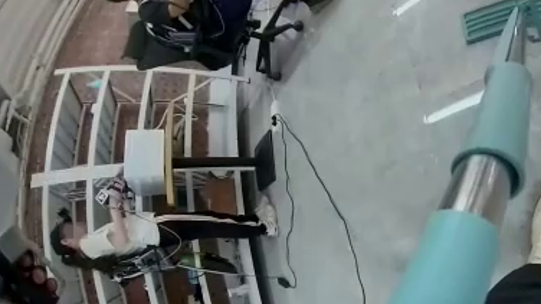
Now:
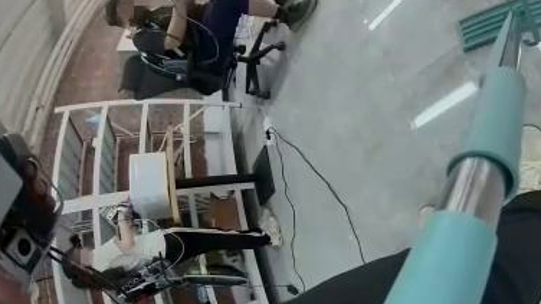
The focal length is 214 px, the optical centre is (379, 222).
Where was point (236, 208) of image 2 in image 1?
[234, 190]
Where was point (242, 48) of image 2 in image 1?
[256, 23]
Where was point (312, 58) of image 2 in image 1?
[330, 47]
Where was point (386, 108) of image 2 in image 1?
[405, 125]
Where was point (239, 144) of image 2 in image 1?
[244, 120]
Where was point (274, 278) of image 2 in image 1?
[266, 270]
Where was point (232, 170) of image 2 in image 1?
[233, 151]
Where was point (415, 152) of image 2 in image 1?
[429, 181]
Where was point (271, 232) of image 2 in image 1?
[267, 222]
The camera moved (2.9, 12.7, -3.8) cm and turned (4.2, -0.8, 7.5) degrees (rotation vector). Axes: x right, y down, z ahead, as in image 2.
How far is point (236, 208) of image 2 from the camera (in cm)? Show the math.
In image 1: (234, 190)
Lens distortion: too large to triangulate
Depth: about 167.3 cm
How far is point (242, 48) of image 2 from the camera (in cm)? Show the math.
In image 1: (256, 23)
Lens distortion: too large to triangulate
Depth: about 111.5 cm
